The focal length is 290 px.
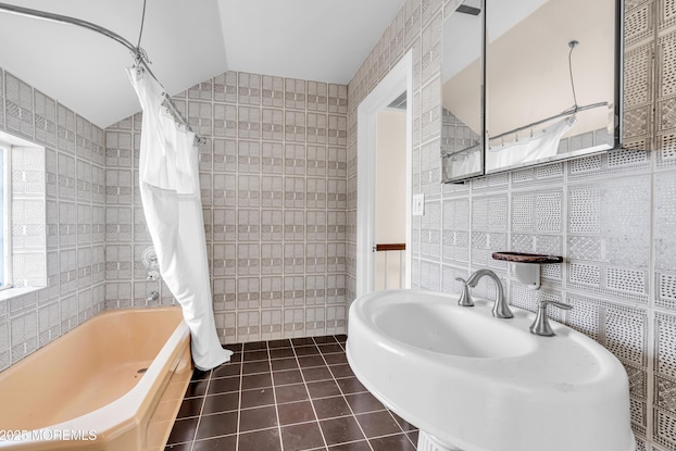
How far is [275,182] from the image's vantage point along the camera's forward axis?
8.63 ft

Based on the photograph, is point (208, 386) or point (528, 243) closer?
point (528, 243)

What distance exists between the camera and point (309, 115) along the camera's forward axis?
2.70m

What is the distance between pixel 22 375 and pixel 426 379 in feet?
6.37

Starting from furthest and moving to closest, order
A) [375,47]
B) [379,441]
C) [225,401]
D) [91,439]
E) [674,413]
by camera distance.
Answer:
[375,47], [225,401], [379,441], [91,439], [674,413]

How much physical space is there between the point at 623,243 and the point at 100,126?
3.01 metres

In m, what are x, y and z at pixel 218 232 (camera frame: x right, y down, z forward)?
(-1.03, 0.06, 2.51)

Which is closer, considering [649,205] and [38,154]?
[649,205]

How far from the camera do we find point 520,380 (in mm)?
485

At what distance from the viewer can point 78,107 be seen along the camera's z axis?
1.89 metres

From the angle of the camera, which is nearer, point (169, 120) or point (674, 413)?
point (674, 413)

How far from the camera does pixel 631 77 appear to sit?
0.67 meters

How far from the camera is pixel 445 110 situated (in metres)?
1.29

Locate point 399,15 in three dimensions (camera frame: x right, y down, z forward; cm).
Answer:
(38, -128, 179)

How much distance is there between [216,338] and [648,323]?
238 centimetres

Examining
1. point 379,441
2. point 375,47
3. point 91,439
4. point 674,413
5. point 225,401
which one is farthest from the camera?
point 375,47

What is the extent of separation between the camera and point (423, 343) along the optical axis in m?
0.99

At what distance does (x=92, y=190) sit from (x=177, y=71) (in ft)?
3.51

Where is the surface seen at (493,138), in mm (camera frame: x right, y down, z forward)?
(557, -311, 1050)

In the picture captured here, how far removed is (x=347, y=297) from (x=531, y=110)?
2.18m

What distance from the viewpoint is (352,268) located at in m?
2.63

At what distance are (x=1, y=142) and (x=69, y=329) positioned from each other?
114cm

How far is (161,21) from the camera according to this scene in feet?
5.33
